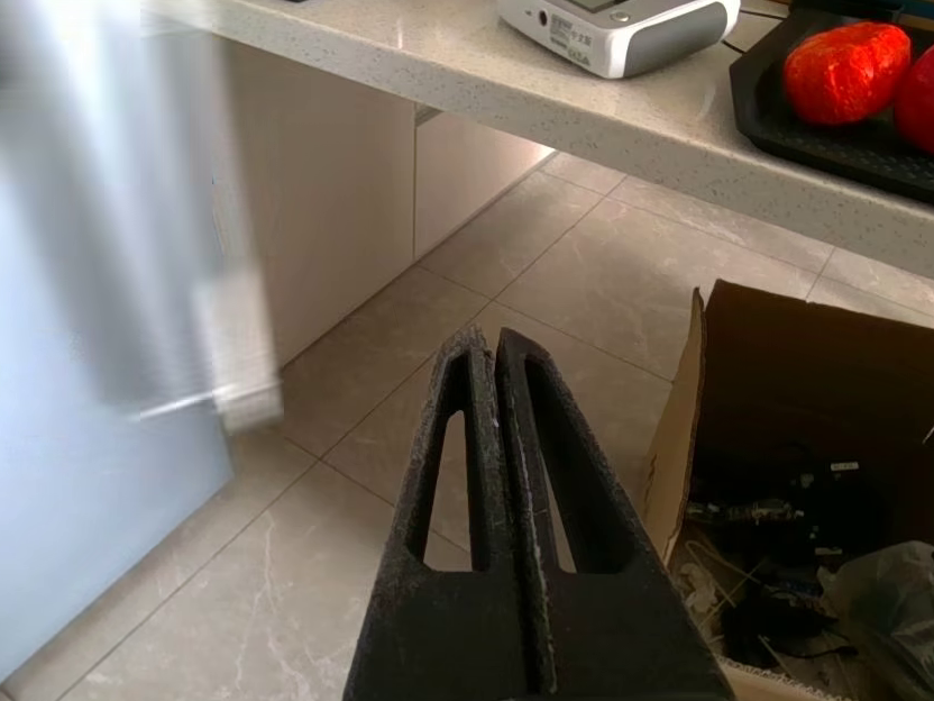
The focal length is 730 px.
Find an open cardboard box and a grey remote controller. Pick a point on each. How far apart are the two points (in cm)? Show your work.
Open cardboard box: pixel (842, 507), depth ~ 120.5 cm
Grey remote controller: pixel (620, 8), depth ~ 59.5 cm
Gap across the image ~ 75.9 cm
Depth gap = 120.5 - 59.5 = 61.0 cm
Total distance = sqrt(gap across the image**2 + depth gap**2) = sqrt(75.9**2 + 61.0**2) = 97.4 cm
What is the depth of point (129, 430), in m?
1.058
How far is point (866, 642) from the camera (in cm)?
93.5
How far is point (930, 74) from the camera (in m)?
0.485
